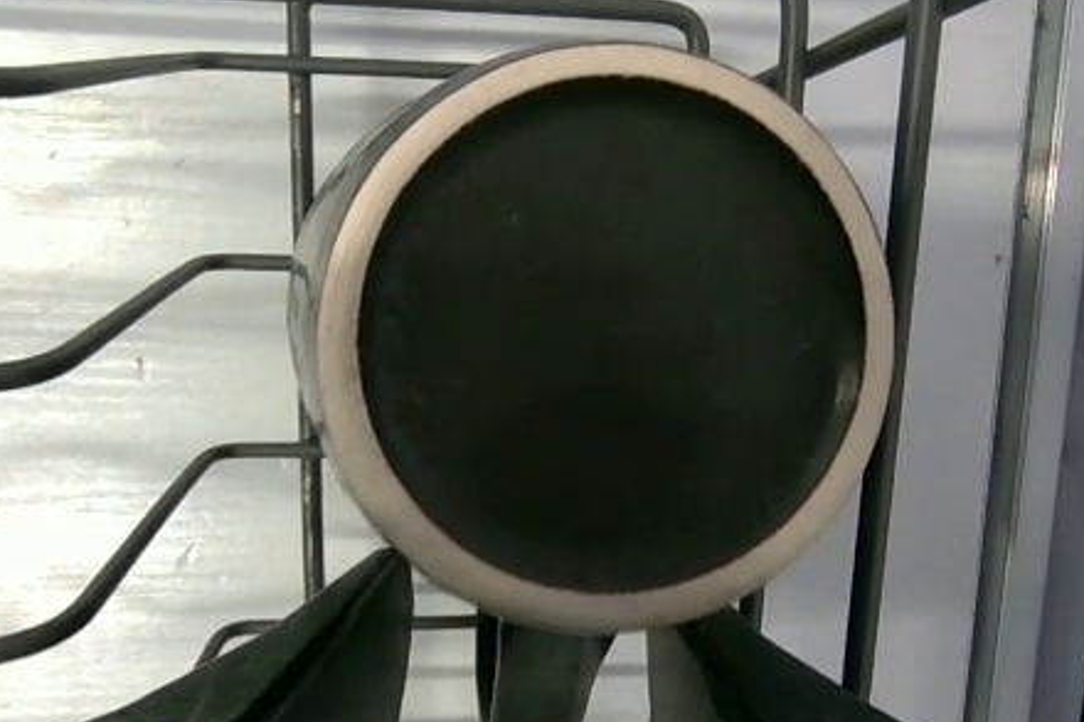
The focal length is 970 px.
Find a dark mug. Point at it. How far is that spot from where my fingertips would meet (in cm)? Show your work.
Where the fingertips would meet: at (524, 574), depth ≈ 14.9 cm
Dark mug: at (592, 304), depth ≈ 8.0 cm
Forward = object depth - fingertip depth = 8.0 - 14.9 = -6.9 cm
Right of the fingertips ≈ 0.8 cm
Down from the fingertips ≈ -3.1 cm
Total distance = √(forward² + right² + down²) = √((-6.9)² + 0.8² + (-3.1)²) = 7.6 cm
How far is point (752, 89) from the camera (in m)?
0.08
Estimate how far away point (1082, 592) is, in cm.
22.7
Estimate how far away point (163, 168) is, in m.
0.17
